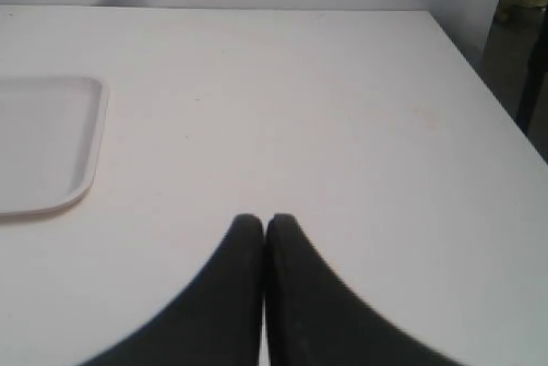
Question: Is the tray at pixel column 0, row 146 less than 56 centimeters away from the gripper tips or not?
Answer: Yes.

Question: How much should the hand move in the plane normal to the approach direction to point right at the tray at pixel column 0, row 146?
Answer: 21.1 centimeters to the left, 9.7 centimeters down.

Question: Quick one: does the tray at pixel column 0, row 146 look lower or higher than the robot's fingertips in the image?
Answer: Higher.

